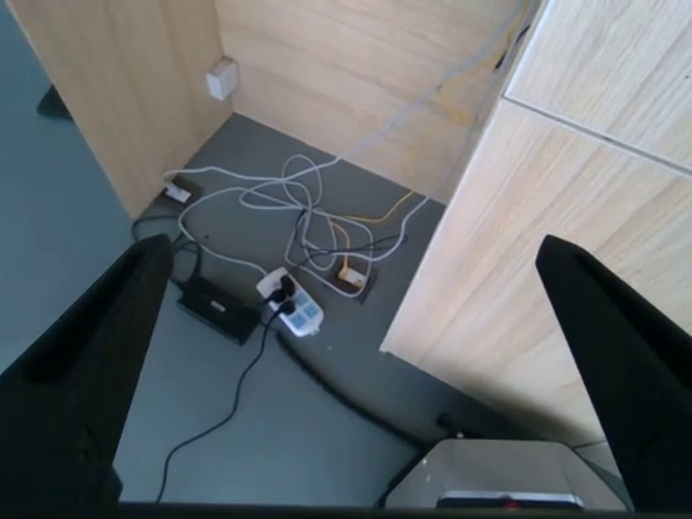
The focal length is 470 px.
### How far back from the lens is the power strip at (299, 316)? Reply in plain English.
The depth of the power strip at (299, 316) is 1.037m.

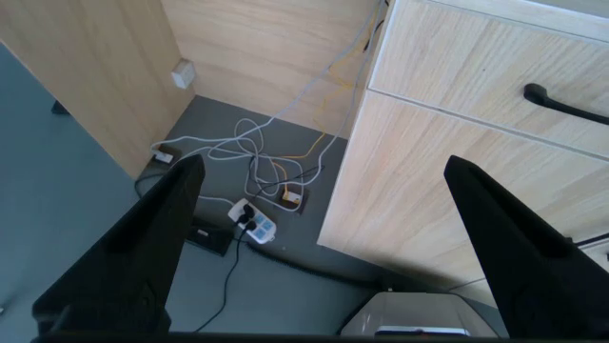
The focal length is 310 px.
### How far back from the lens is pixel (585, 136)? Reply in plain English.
The depth of pixel (585, 136) is 0.359m.

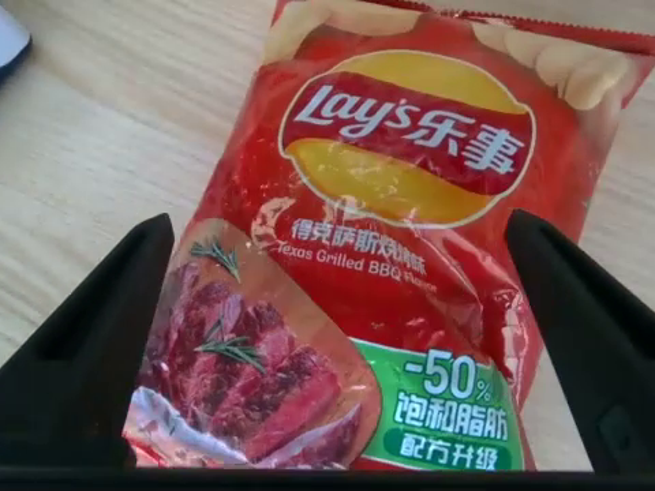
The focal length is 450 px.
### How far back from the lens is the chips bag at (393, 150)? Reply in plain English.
The depth of the chips bag at (393, 150) is 0.136m.

